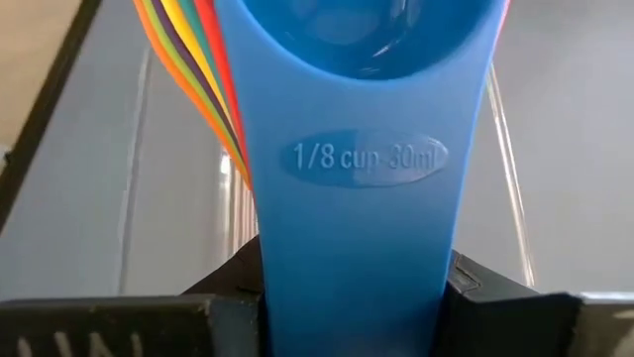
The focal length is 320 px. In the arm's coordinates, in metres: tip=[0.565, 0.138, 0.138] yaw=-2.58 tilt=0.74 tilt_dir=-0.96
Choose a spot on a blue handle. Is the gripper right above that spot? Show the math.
Blue handle: pixel (366, 198)
Where the gripper would land: (347, 235)
Gap right in the image ≈ 0.000 m
Gap up in the image ≈ -0.005 m, ignoring height (the point only appears above the landing spot because of the viewpoint)
Image right, in the arm's axes = (cos(yaw), sin(yaw)) = (cos(-2.58), sin(-2.58)) = (-0.846, -0.533)
Image up, in the arm's axes = (-sin(yaw), cos(yaw)) = (0.533, -0.846)
Move = gap right × image right + gap up × image up = 0.000 × (-0.846, -0.533) + (-0.005) × (0.533, -0.846) = (-0.003, 0.004) m
Goal = tip + move = (0.565, 0.138) + (-0.003, 0.004) = (0.562, 0.142) m
Distance to move = √((-0.003)² + 0.004²) = 0.005 m
Lined up (within 0.02 m)? 0.005 < 0.02, so yes
